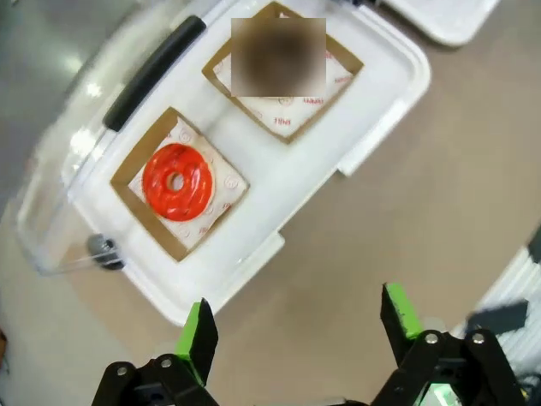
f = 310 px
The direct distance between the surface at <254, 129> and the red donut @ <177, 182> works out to 11.0 cm.
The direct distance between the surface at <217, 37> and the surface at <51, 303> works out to 69.2 cm.
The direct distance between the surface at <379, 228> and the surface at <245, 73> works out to 24.1 cm.
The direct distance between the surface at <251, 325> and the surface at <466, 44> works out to 47.8 cm.
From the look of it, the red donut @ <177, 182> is 35.4 cm from the camera.
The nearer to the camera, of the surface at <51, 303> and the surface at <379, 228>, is the surface at <379, 228>.
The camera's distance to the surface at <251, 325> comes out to 38.2 cm.
